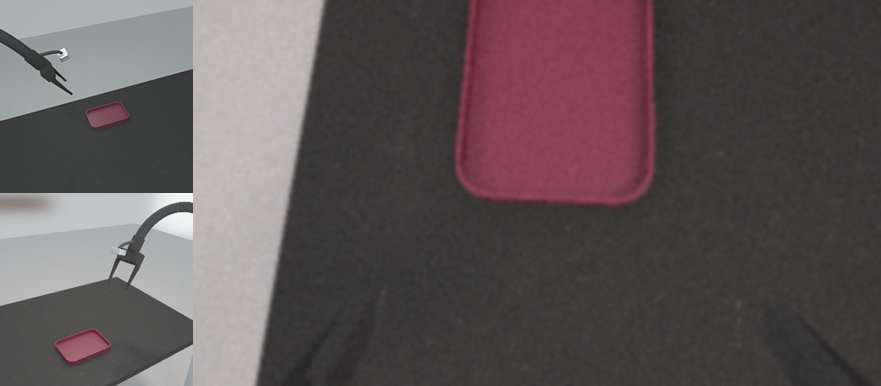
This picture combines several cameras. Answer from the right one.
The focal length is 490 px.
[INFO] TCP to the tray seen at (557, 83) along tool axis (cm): 31
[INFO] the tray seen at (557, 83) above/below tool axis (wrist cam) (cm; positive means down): -1
